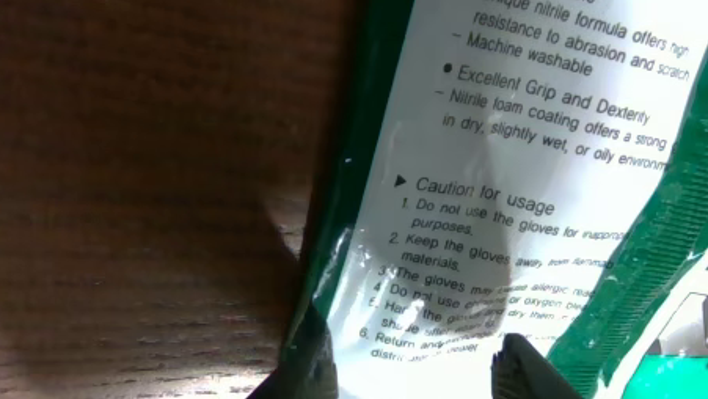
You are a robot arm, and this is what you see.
(1) what is distance of the spot at pixel column 481, row 106 to the camera
Reply in plain English.
Solution: Close to 3.3 in.
(2) In this picture, how far from the camera is the spot at pixel column 393, row 203? Reply in plain English.
Solution: Roughly 3.5 in from the viewpoint.
(3) Give me the depth of the spot at pixel column 520, row 131. Reply in plain English.
Solution: 3.4 in or so.
(4) how far away is the spot at pixel column 481, row 106 from the spot at pixel column 310, row 366
Reply in plain English.
Solution: It comes to 2.0 in.
(5) What's the as-the-crow-flies distance from the spot at pixel column 372, row 313 to the spot at pixel column 43, row 231? Reply in plain English.
Solution: It comes to 2.1 in.
(6) camera to the spot at pixel column 43, row 231 distance pls
Reply in plain English.
Solution: Close to 3.1 in.
(7) Estimate the camera's range to the spot at pixel column 372, row 313. Reply in plain English.
Solution: Estimated at 3.8 in.
